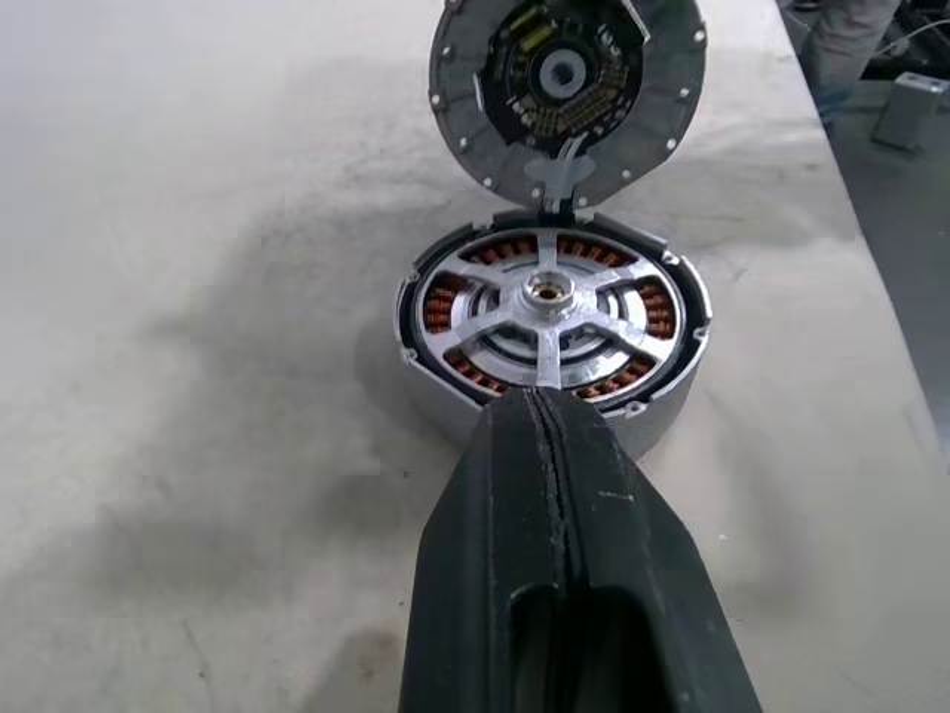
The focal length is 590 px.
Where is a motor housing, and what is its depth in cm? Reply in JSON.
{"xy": [653, 416], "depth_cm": 15.0}
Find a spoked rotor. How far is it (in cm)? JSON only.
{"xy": [545, 293], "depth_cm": 17.2}
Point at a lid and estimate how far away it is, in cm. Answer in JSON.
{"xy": [567, 75], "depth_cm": 17.2}
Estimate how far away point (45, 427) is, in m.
0.19
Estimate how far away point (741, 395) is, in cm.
18.2
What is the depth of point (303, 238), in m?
0.25
